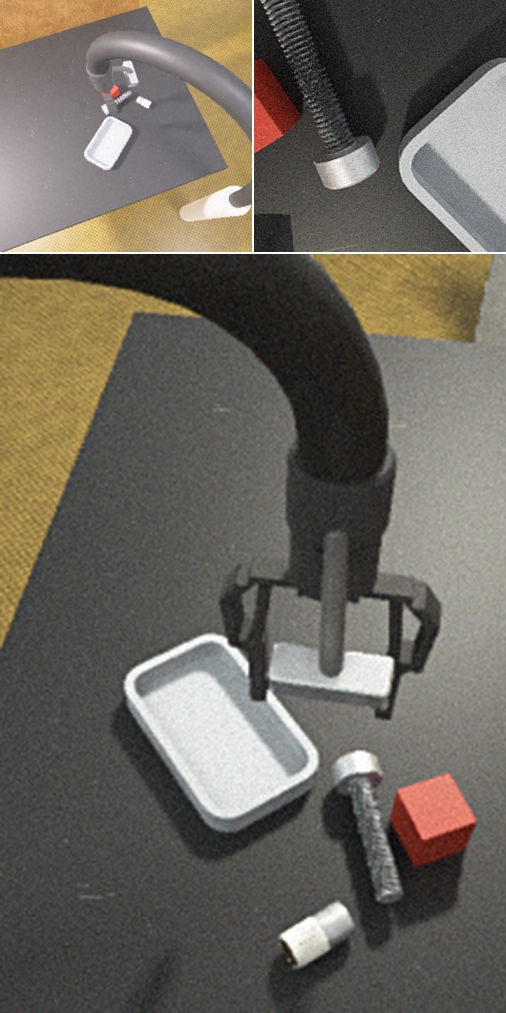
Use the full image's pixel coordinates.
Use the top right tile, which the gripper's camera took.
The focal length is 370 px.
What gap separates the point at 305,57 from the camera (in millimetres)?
213

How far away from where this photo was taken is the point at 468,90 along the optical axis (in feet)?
0.708

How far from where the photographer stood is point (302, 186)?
258 millimetres

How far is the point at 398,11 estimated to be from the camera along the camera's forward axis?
228mm

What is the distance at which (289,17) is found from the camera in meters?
0.207
